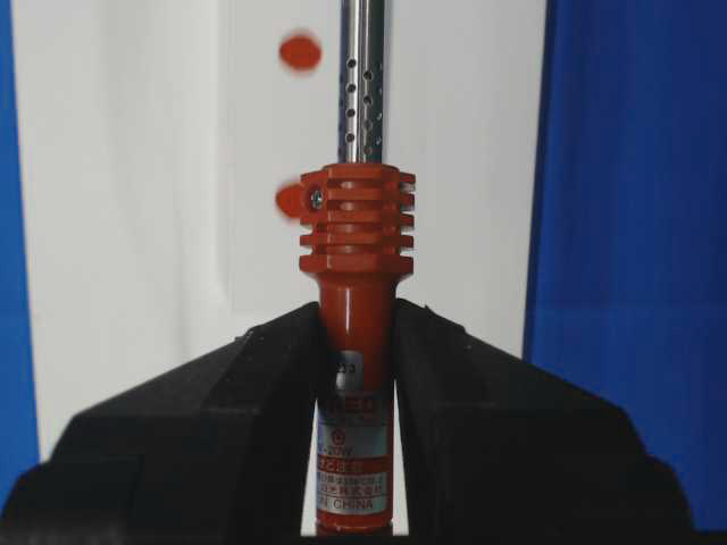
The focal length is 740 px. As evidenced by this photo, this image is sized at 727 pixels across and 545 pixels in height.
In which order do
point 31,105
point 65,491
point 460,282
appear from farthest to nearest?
point 460,282, point 31,105, point 65,491

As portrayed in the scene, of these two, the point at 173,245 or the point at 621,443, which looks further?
the point at 173,245

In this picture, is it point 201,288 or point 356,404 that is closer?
point 356,404

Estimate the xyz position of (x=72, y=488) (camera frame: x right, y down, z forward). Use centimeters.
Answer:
(-2.7, 2.0, 7.0)

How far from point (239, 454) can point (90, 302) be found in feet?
0.87

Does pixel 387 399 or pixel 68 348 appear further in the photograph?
pixel 68 348

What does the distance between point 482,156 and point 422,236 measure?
4.5 cm

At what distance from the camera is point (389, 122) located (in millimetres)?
322

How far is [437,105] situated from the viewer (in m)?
0.33

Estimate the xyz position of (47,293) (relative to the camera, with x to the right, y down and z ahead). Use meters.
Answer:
(-0.133, 0.004, 0.314)

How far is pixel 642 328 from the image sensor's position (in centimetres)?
37.2

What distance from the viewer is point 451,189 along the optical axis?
1.099 feet

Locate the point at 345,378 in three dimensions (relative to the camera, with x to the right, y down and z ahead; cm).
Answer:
(-0.3, 1.9, 14.9)

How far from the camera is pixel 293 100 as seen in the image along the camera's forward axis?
31.2 cm

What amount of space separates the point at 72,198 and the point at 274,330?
217 millimetres

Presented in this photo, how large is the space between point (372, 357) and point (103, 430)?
0.258ft

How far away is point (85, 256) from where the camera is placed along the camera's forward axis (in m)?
0.31

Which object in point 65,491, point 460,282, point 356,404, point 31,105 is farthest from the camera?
point 460,282

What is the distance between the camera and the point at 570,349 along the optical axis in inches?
14.47

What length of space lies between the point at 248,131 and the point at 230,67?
0.087 ft

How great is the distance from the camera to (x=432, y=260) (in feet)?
1.12

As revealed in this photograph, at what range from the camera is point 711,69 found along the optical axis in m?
0.34
